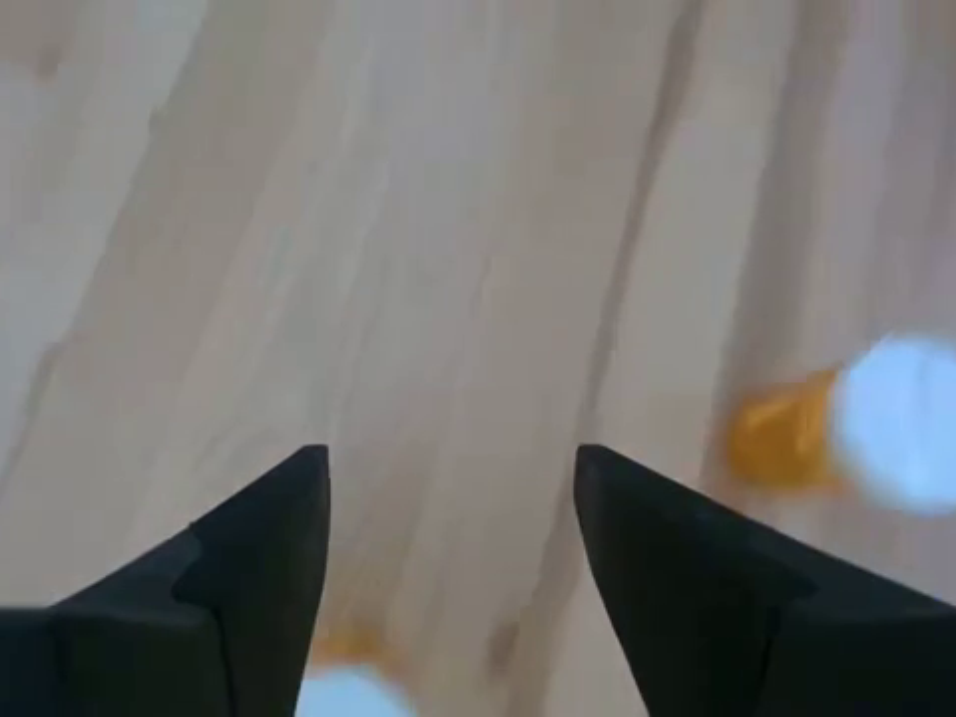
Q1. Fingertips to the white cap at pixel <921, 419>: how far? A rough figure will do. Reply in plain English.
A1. The gap between the jaw tips and the white cap at pixel <921, 419> is about 149 millimeters.

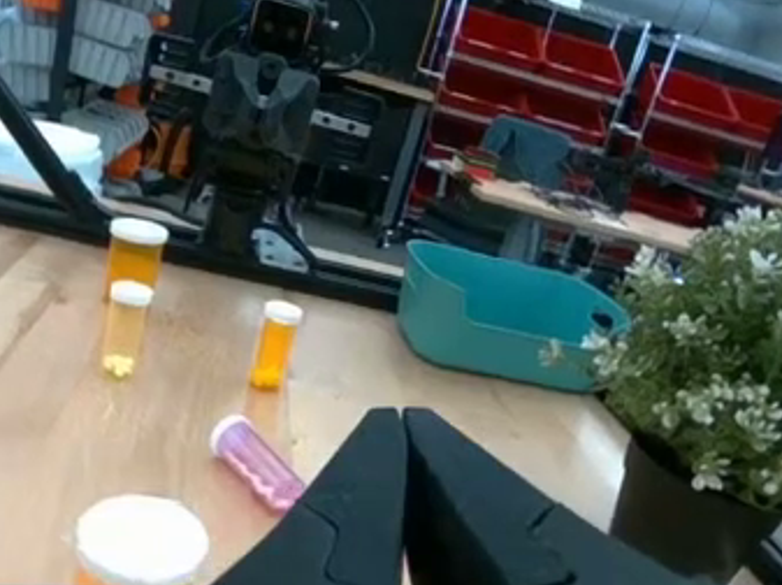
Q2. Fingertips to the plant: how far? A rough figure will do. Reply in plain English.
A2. The gap between the jaw tips and the plant is about 316 millimeters.

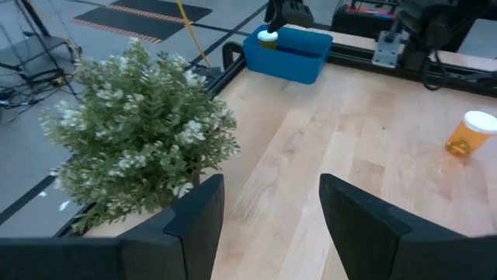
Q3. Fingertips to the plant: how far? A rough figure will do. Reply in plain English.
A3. The gap between the jaw tips and the plant is about 157 millimeters.

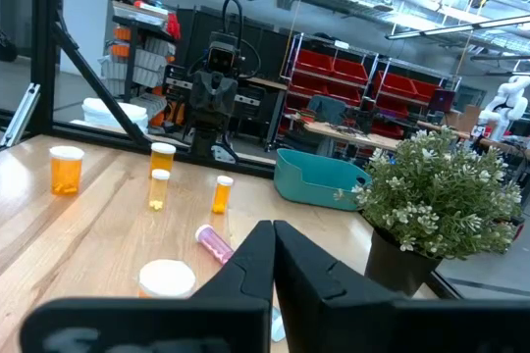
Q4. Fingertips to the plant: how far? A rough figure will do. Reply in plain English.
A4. The gap between the jaw tips and the plant is about 315 millimeters.

